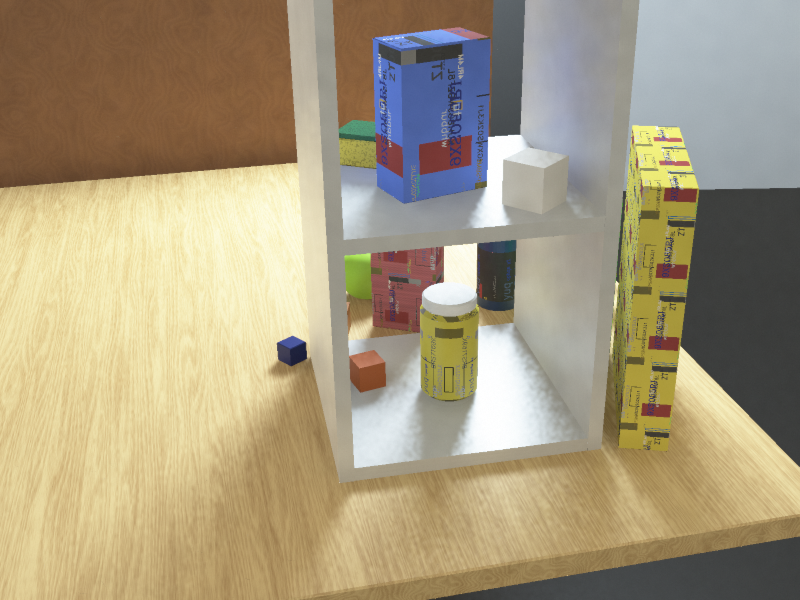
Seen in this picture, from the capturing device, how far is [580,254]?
1079 mm

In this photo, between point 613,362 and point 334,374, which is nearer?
point 334,374

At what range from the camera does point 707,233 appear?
398.3 centimetres

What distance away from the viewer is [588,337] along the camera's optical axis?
1080 mm

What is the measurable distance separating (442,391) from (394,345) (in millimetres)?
157

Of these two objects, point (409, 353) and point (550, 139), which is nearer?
point (550, 139)

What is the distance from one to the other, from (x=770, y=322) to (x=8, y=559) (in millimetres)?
2827

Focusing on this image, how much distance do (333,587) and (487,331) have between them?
505 millimetres

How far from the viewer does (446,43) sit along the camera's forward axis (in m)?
0.988

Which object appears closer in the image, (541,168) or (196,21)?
(541,168)

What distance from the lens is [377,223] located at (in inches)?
38.99

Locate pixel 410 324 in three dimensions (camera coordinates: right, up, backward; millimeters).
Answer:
(15, -34, -1379)

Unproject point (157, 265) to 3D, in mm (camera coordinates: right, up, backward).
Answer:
(-390, 55, -1603)

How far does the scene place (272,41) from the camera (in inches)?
76.46

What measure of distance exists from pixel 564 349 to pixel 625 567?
1.254m

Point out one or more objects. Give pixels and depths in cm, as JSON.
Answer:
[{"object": "cube", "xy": [367, 371], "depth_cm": 120.2}]

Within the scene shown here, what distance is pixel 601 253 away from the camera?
3.338 feet

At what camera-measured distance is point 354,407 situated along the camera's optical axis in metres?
1.180
